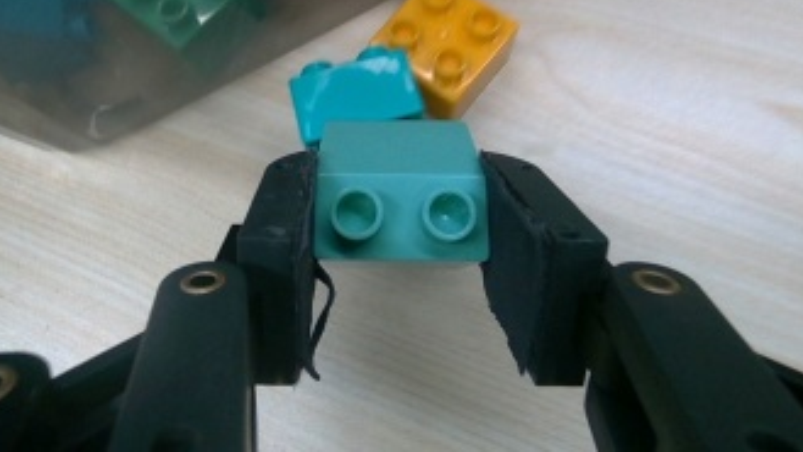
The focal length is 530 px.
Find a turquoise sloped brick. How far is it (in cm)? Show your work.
Pixel: (355, 91)
Edge pixels: (293, 108), (414, 78)
Span in the image = sqrt((414 - 293)^2 + (108 - 78)^2) = 125 px
Actual span: about 3.2 cm
Distance = focal length * actual span / span in the image = 530 * 3.2 / 125 = 13.6 cm
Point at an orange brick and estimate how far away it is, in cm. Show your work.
Pixel: (447, 37)
Edge pixels: (403, 6), (489, 82)
Span in the image = sqrt((489 - 403)^2 + (82 - 6)^2) = 115 px
Actual span: about 3.4 cm
Distance = focal length * actual span / span in the image = 530 * 3.4 / 115 = 15.7 cm
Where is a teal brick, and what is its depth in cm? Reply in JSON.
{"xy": [399, 186], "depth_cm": 9.3}
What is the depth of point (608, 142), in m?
0.157
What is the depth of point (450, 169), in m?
0.095
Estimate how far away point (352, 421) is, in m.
0.140
